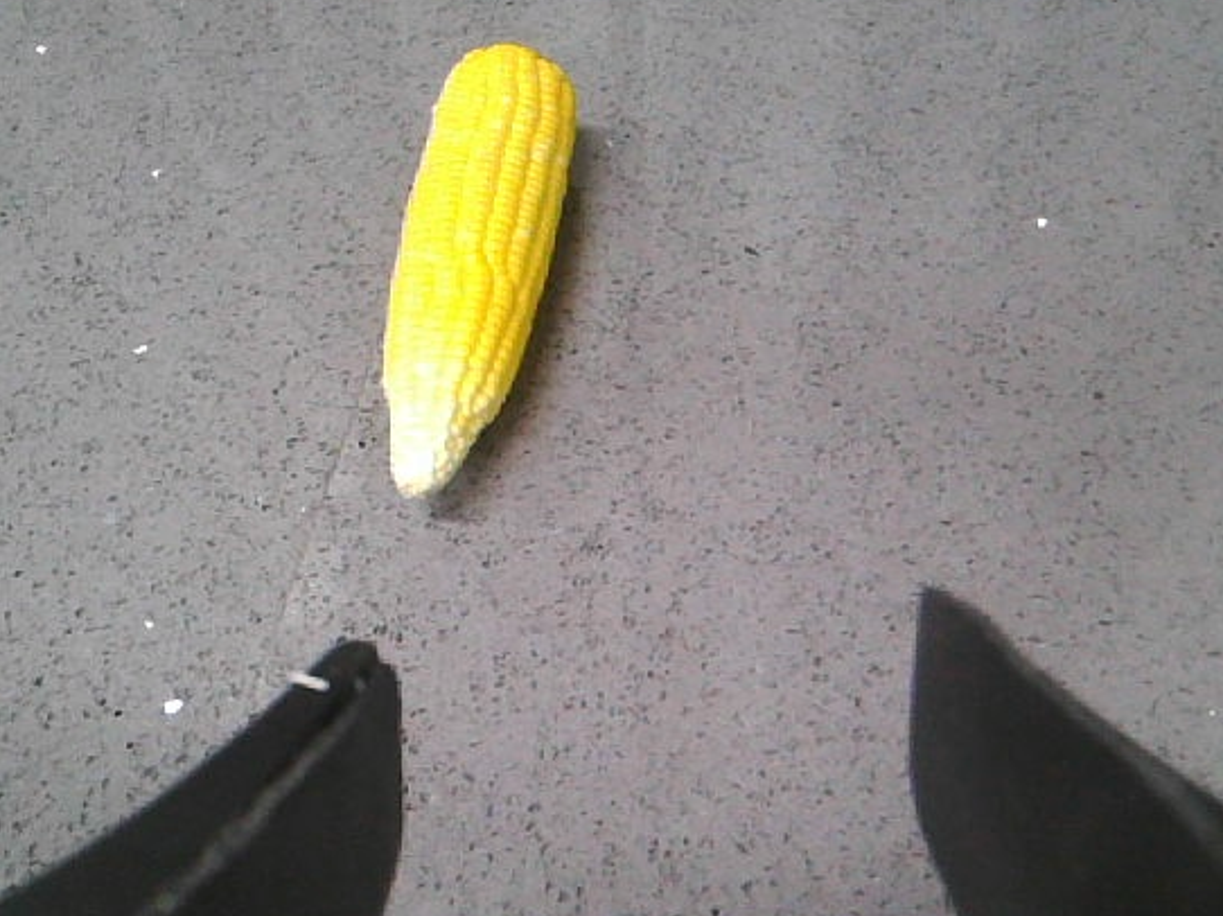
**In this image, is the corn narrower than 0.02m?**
no

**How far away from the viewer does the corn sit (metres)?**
Its depth is about 0.352m.

